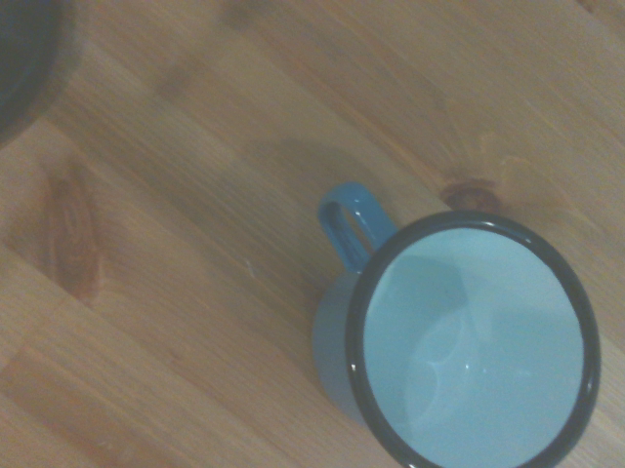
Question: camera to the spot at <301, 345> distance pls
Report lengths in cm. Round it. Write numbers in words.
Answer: Twenty-six centimetres

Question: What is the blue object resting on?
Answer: On a wooden surface

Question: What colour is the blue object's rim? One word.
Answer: Black

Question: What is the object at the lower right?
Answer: It is a mug with a handle.

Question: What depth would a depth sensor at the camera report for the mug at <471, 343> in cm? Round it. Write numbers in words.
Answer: Twenty-seven centimetres

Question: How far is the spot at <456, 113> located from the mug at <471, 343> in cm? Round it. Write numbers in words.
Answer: Eleven centimetres

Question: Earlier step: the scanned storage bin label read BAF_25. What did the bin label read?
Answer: The bin label read BAF_25.

